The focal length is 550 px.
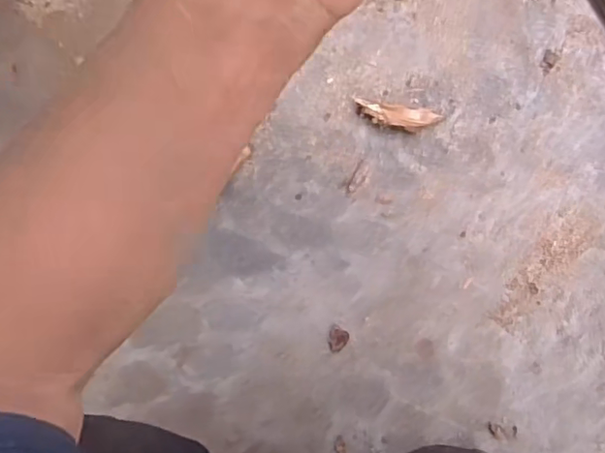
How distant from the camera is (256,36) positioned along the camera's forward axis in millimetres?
208

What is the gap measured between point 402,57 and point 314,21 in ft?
2.070

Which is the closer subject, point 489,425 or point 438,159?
point 489,425

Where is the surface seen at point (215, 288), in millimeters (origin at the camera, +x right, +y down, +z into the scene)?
(-112, 86, 770)

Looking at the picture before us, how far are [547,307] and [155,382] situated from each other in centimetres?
53.8

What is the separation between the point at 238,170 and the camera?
79.9cm

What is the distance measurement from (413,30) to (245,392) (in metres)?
0.560

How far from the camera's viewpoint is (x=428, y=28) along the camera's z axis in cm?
81.0

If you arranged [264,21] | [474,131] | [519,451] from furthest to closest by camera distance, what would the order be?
[474,131] → [519,451] → [264,21]

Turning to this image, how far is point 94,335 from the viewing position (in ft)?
0.886

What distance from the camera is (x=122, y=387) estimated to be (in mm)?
752

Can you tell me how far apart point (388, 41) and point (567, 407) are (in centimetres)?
57.6

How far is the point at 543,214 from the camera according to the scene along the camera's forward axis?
751mm

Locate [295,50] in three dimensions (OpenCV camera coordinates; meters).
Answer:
(-0.001, -0.066, 0.219)

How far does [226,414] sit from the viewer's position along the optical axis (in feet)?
2.419

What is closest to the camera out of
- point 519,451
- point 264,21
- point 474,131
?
point 264,21

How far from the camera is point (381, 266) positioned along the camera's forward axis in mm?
750

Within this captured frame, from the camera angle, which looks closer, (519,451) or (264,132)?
(519,451)

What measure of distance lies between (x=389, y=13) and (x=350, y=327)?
45.7 centimetres

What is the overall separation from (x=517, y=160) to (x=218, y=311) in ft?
1.529

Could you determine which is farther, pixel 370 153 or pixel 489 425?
pixel 370 153

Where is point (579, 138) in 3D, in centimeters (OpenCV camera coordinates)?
(40.1, -12.9, 76.3)

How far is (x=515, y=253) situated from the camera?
739mm
